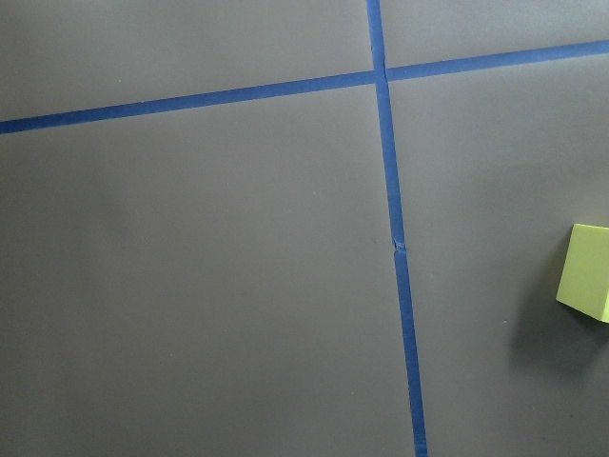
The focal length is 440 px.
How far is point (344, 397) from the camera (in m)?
0.36
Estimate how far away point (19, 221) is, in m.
0.36
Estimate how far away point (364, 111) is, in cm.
34.6
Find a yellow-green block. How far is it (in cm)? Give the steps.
Pixel: (585, 271)
Edge pixels: (582, 224), (582, 312)
Size in the image = 312 - 224 = 88 px
Actual size: about 6.8 cm
Distance from the camera = focal length * actual size / size in the image = 440 * 6.8 / 88 = 34.0 cm
